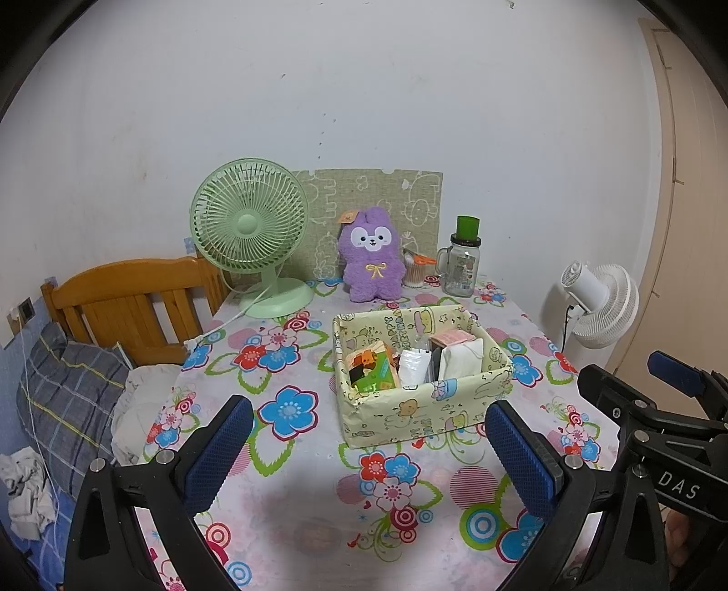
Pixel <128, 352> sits 73 centimeters from the camera.
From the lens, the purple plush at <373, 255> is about 59 centimeters away.
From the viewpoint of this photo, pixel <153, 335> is 72 centimeters away.
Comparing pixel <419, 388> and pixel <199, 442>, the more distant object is pixel <419, 388>.
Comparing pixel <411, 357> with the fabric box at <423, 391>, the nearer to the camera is the fabric box at <423, 391>.
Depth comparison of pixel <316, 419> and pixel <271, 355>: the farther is pixel <271, 355>.
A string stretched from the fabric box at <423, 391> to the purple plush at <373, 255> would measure 39 centimeters.
